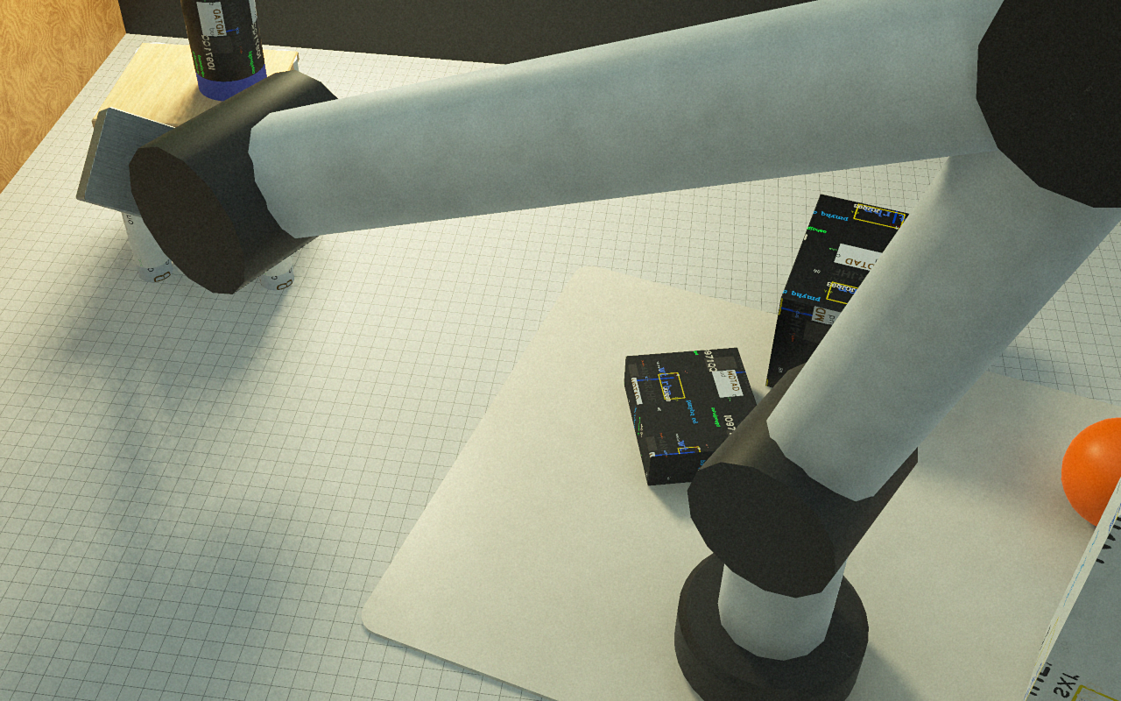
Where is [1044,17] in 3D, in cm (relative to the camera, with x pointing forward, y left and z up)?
(35.2, -13.7, 9.4)

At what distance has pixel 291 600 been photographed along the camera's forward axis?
27.82 inches

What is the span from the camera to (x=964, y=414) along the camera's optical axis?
0.82 metres

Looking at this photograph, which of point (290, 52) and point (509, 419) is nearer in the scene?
point (509, 419)

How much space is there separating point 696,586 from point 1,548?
0.41 metres

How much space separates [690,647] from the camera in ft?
2.12

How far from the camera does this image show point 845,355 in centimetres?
49.4

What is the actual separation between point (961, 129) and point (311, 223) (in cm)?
28.6

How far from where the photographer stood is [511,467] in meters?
0.78

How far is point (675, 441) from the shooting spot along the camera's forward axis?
2.494ft

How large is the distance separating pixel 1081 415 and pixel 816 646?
294 mm

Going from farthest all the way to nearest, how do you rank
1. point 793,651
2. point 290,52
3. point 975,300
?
point 290,52 → point 793,651 → point 975,300

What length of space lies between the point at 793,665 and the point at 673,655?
2.85 inches

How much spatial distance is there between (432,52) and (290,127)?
0.62 m

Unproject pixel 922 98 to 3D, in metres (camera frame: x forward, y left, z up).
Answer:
(0.391, -0.114, 0.079)

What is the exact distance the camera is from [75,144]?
1037mm

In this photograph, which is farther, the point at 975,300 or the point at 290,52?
the point at 290,52

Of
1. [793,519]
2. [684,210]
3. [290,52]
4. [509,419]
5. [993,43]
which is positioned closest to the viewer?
[993,43]

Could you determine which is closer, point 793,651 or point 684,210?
point 793,651

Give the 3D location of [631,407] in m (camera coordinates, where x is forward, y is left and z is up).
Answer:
(0.810, -0.046, -0.037)

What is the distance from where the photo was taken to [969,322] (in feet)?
1.46

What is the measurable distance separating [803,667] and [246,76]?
0.52 m

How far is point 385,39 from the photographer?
1.14 metres
